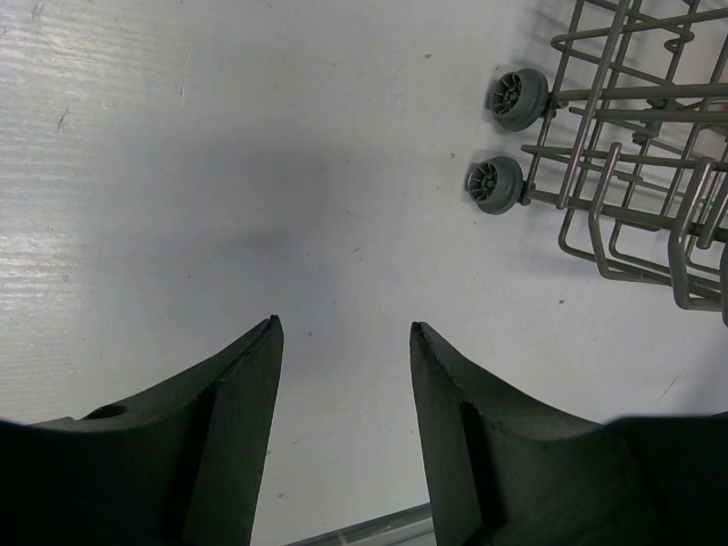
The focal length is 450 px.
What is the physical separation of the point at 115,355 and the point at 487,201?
223mm

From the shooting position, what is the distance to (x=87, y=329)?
0.21 m

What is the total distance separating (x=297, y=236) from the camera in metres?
0.25

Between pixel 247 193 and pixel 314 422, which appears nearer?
pixel 247 193

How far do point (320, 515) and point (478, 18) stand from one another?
0.34m

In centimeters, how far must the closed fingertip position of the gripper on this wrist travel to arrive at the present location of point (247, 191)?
11.4

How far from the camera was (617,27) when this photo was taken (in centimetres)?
20.5

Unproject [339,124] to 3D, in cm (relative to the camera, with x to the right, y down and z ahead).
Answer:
(-1.2, -8.2, 24.0)

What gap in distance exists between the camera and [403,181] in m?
0.27

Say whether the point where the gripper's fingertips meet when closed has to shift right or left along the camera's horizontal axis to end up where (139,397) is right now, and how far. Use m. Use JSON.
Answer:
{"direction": "left", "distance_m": 0.037}

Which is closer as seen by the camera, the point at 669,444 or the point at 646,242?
the point at 669,444

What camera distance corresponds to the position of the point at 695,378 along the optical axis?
20.74 inches

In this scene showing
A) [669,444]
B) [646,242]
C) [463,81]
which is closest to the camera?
[669,444]

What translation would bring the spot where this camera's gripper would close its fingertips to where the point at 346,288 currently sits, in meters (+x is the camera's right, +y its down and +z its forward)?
(-0.004, -0.010, 0.124)

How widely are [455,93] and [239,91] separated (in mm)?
129

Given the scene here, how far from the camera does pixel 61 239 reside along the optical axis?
0.652ft

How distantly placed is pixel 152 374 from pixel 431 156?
0.20 metres

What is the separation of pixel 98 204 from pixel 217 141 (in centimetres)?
6.2

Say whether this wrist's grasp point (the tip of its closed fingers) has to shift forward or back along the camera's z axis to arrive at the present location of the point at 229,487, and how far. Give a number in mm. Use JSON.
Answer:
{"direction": "back", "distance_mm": 55}

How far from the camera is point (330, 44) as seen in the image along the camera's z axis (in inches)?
8.88

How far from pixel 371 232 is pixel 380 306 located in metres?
0.05

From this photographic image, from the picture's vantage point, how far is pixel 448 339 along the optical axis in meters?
0.33

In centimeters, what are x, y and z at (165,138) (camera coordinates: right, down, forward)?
(-9.1, -6.4, 20.5)

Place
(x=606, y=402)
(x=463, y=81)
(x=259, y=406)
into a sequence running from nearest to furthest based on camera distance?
1. (x=259, y=406)
2. (x=463, y=81)
3. (x=606, y=402)

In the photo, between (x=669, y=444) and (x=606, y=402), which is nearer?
(x=669, y=444)

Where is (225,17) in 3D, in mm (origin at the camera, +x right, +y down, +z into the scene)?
(-62, -118, 201)

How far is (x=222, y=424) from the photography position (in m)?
0.09
